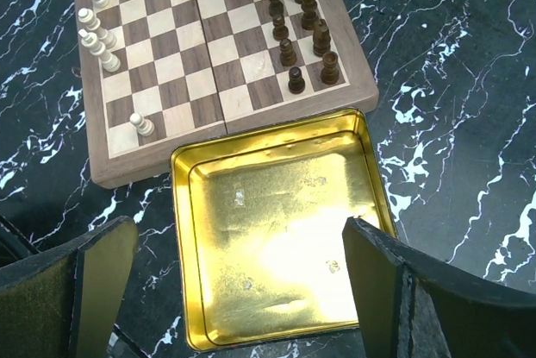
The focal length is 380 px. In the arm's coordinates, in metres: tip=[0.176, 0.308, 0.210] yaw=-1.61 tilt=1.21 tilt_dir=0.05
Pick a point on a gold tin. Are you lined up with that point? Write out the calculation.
Gold tin: at (272, 184)
Where the gripper would land, going straight down: (294, 271)
Error right in the image ~ -0.017 m
Error up in the image ~ 0.079 m
Image right, in the arm's axes = (cos(yaw), sin(yaw)) = (cos(-1.61), sin(-1.61)) = (-0.039, -0.999)
Image up, in the arm's axes = (-sin(yaw), cos(yaw)) = (0.999, -0.039)
Move = error right * image right + error up * image up = -0.017 * (-0.039, -0.999) + 0.079 * (0.999, -0.039) = (0.080, 0.014) m
Goal = tip + move = (0.176, 0.308) + (0.080, 0.014) = (0.256, 0.322) m
Distance to move = sqrt(0.080**2 + 0.014**2) = 0.081 m
Lined up (within 0.02 m)? 0.081 >= 0.02, so no
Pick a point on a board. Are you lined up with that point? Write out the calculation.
Board: at (198, 78)
Where the gripper would land, going straight down: (294, 271)
Error right in the image ~ -0.085 m
Error up in the image ~ 0.188 m
Image right, in the arm's axes = (cos(yaw), sin(yaw)) = (cos(-1.61), sin(-1.61)) = (-0.039, -0.999)
Image up, in the arm's axes = (-sin(yaw), cos(yaw)) = (0.999, -0.039)
Move = error right * image right + error up * image up = -0.085 * (-0.039, -0.999) + 0.188 * (0.999, -0.039) = (0.191, 0.078) m
Goal = tip + move = (0.176, 0.308) + (0.191, 0.078) = (0.367, 0.386) m
Distance to move = sqrt(0.191**2 + 0.078**2) = 0.206 m
Lined up (within 0.02 m)? 0.206 >= 0.02, so no
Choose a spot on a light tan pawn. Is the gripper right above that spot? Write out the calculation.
Light tan pawn: at (90, 40)
Where the gripper would land, going straight down: (294, 271)
Error right in the image ~ -0.177 m
Error up in the image ~ 0.211 m
Image right, in the arm's axes = (cos(yaw), sin(yaw)) = (cos(-1.61), sin(-1.61)) = (-0.039, -0.999)
Image up, in the arm's axes = (-sin(yaw), cos(yaw)) = (0.999, -0.039)
Move = error right * image right + error up * image up = -0.177 * (-0.039, -0.999) + 0.211 * (0.999, -0.039) = (0.218, 0.169) m
Goal = tip + move = (0.176, 0.308) + (0.218, 0.169) = (0.394, 0.477) m
Distance to move = sqrt(0.218**2 + 0.169**2) = 0.276 m
Lined up (within 0.02 m)? 0.276 >= 0.02, so no
